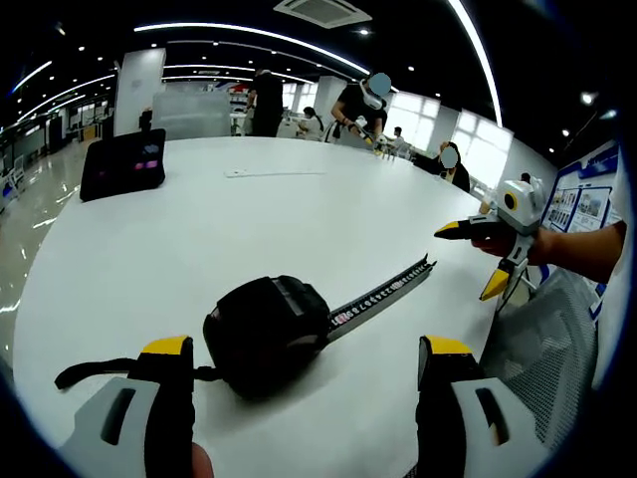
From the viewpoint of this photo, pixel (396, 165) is 130.3 cm away.
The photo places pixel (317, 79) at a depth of 536.9 cm.
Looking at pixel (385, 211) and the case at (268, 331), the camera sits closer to the case at (268, 331).
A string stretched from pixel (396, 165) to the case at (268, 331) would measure 146.0 cm.
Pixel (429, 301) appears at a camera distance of 26.3 cm.
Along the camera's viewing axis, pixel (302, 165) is 68.2 cm out.
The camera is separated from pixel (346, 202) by 49.0 cm.
